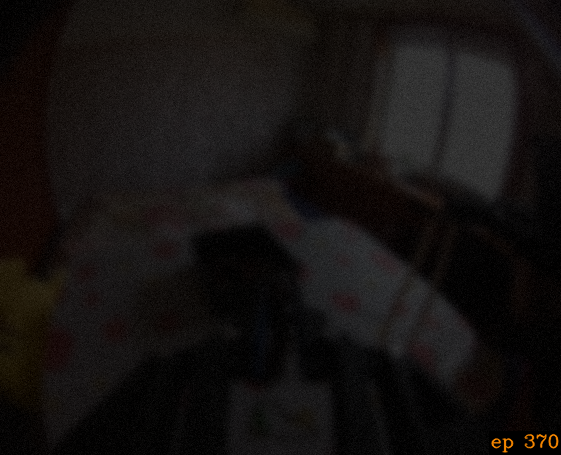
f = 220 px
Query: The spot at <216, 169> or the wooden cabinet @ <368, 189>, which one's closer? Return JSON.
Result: {"answer": "wooden cabinet @ <368, 189>"}
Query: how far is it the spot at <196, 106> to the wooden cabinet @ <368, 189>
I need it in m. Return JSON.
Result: {"answer_m": 1.64}
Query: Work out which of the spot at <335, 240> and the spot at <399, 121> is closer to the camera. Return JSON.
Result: {"answer": "spot at <335, 240>"}
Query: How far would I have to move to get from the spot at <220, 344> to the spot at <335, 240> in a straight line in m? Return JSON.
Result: {"answer_m": 0.43}
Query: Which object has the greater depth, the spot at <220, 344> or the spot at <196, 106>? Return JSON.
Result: {"answer": "spot at <196, 106>"}
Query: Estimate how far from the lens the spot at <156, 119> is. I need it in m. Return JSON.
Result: {"answer_m": 1.46}
